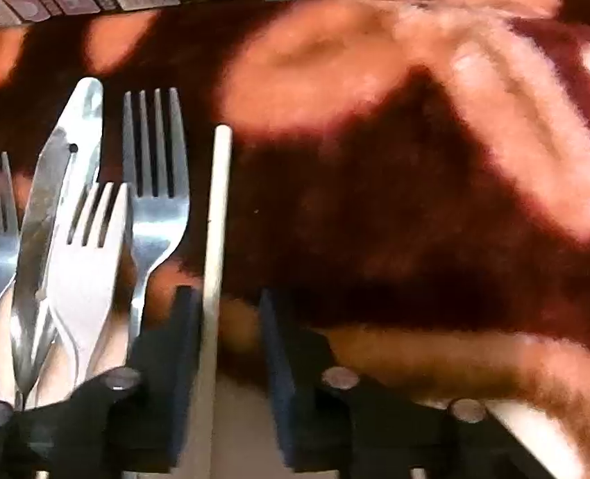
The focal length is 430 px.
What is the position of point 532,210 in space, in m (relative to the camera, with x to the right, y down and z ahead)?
(0.076, -0.007, 0.120)

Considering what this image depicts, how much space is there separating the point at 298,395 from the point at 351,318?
0.139 ft

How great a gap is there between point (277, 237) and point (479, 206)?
0.205 feet

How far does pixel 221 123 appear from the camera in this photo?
13.4 centimetres

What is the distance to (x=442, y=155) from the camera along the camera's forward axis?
0.126 metres

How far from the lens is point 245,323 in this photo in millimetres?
123

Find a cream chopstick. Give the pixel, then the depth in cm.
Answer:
[214,223], 12.4 cm

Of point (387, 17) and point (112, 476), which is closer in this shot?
point (112, 476)

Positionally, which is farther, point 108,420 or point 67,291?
point 67,291

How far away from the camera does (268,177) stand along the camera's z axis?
0.425 feet

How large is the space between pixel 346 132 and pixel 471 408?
8.8 centimetres

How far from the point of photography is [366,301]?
0.397ft

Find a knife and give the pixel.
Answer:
(48, 207)

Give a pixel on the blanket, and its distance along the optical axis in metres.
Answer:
[467, 138], 0.126 metres

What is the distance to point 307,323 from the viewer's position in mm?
121

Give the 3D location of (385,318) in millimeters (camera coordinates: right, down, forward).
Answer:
(26, 23, 120)

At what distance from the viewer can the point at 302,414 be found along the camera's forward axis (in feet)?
0.258

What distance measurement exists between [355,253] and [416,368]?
0.039 metres

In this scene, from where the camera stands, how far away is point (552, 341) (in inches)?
4.47
